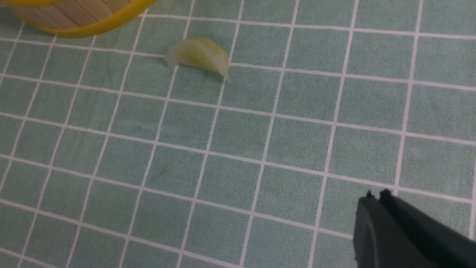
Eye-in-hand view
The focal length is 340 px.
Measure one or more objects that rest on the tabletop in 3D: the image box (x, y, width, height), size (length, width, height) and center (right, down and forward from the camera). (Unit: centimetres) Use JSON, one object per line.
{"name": "yellow-green lemon wedge", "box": [166, 36, 64, 45], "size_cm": [5.8, 2.4, 3.0], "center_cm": [-3.5, -6.8, 29.1]}

